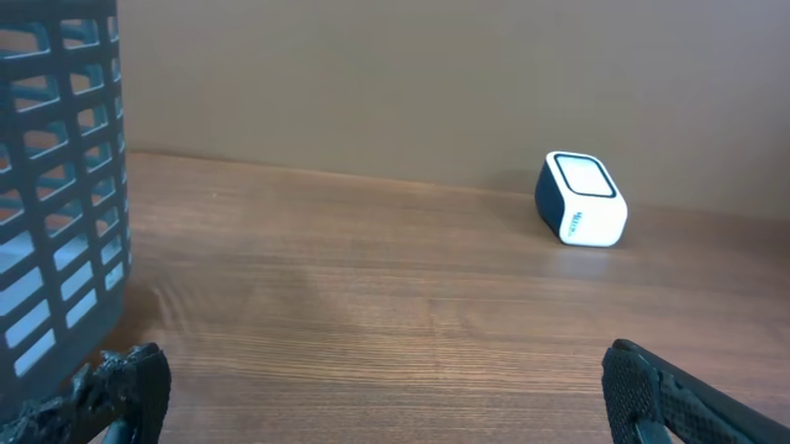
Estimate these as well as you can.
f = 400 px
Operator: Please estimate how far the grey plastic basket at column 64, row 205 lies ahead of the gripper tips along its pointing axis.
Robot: 12.6 cm forward.
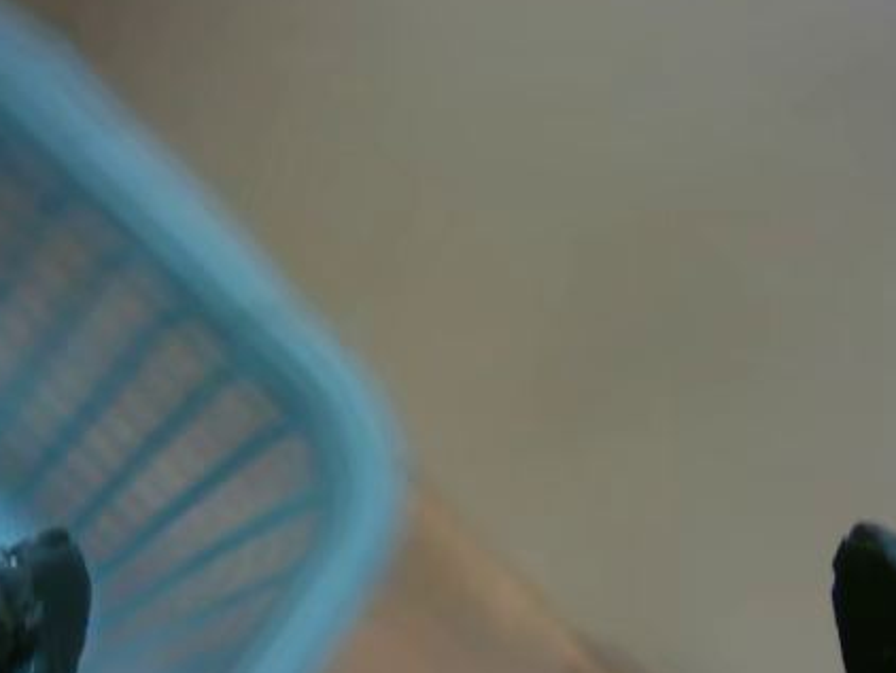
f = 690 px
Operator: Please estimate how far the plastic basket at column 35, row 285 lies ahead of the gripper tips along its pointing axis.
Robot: 21.5 cm forward.
